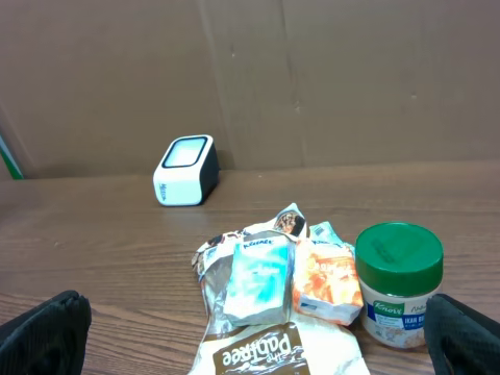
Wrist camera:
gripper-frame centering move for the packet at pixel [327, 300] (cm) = 4.7 to the right, 11.1 down
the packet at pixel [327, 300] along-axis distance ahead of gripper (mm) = 122
